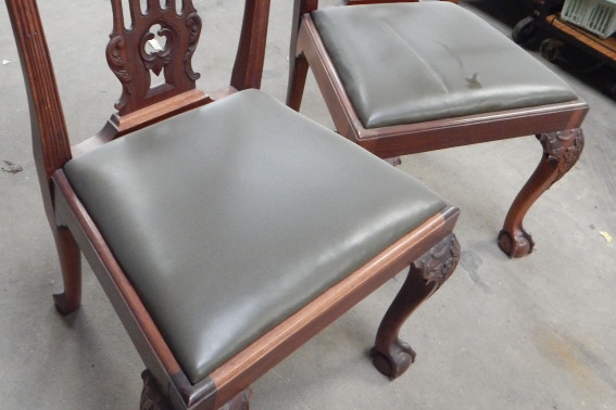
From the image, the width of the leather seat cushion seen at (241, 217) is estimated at 48.7 centimetres.
